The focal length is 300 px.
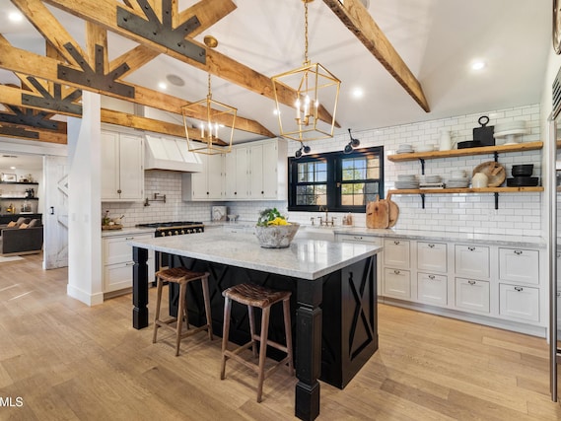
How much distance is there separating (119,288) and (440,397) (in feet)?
13.1

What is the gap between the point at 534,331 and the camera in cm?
318

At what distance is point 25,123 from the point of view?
4.70 m

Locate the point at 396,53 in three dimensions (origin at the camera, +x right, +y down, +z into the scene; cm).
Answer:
(112, -151, 298)

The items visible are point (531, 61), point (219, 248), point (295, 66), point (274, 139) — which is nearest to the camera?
point (219, 248)

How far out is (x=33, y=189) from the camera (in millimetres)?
11562

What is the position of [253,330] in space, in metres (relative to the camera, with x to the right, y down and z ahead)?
(-0.22, 0.98, 2.48)

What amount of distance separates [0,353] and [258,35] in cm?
398

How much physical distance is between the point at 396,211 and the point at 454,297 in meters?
1.40

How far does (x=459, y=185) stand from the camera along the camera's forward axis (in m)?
3.85

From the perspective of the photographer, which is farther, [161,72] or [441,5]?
[161,72]

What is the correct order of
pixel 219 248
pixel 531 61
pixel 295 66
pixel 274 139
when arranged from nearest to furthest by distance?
pixel 219 248
pixel 531 61
pixel 295 66
pixel 274 139

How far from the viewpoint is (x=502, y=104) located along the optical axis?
12.1 ft

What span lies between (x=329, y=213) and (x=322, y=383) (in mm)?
3245

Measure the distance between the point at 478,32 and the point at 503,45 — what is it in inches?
12.6

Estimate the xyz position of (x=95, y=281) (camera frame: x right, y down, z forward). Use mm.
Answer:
(-2435, 931, 3888)

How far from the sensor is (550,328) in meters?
2.03

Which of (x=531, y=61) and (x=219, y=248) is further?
(x=531, y=61)

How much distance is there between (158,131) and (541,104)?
17.1 ft

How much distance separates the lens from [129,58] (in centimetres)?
338

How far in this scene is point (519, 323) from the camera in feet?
10.7

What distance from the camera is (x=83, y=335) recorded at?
9.73ft

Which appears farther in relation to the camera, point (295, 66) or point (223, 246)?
point (295, 66)
